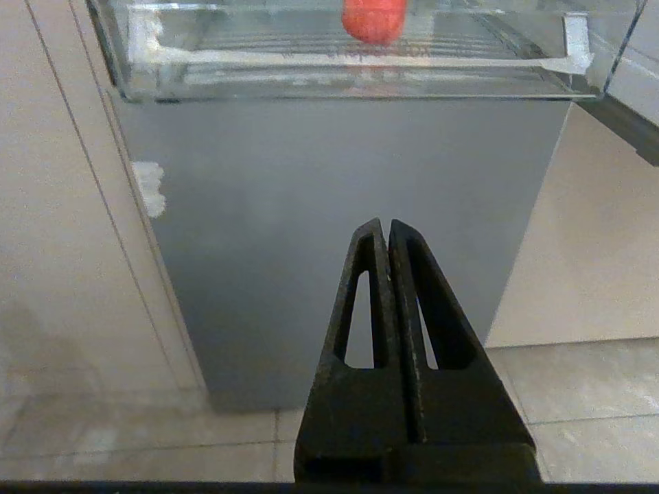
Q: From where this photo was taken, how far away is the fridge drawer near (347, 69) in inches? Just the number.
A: 16.7
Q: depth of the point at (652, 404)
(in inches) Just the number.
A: 40.6
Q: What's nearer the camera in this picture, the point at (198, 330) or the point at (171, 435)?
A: point at (198, 330)
